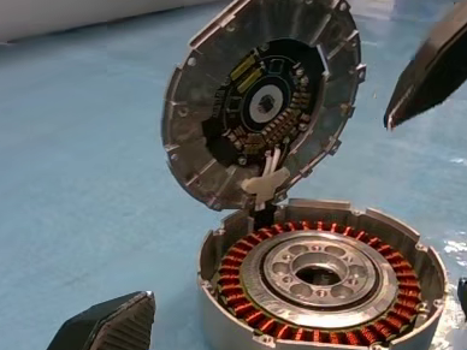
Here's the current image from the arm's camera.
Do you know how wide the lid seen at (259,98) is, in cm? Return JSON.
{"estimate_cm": 8.6}

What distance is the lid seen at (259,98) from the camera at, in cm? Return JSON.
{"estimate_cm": 17.4}

